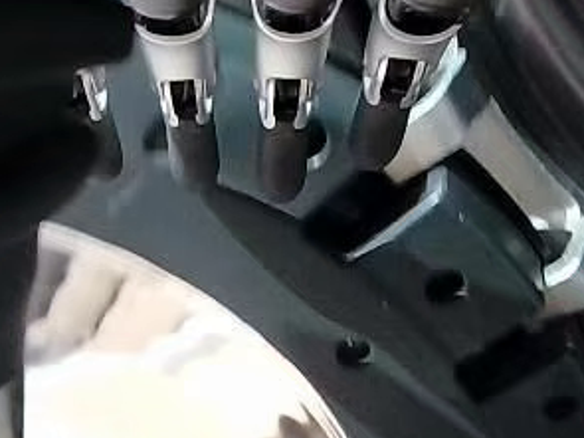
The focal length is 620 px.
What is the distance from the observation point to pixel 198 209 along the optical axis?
0.628ft

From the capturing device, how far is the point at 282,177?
0.581 ft

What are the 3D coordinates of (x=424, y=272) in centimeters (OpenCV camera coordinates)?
(3.9, 1.7, 19.5)

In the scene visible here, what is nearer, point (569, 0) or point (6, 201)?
point (6, 201)

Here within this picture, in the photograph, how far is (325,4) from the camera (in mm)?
137

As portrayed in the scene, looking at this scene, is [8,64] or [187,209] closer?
[8,64]

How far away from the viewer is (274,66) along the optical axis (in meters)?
0.149

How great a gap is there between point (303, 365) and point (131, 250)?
0.220 feet

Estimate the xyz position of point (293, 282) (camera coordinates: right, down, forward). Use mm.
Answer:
(1, 20, 196)

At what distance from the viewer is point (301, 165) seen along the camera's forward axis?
17.4 centimetres

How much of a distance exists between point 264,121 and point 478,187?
0.236 feet

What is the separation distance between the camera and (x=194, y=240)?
193 millimetres

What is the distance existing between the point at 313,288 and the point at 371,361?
31mm

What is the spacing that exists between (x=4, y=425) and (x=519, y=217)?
0.553ft

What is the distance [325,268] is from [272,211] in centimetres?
2.4

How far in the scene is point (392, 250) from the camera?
0.194 m

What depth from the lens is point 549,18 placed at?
0.593 ft

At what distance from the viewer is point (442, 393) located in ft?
0.666

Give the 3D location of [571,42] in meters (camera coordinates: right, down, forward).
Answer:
(0.069, -0.043, 0.182)

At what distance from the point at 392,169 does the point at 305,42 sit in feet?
0.189
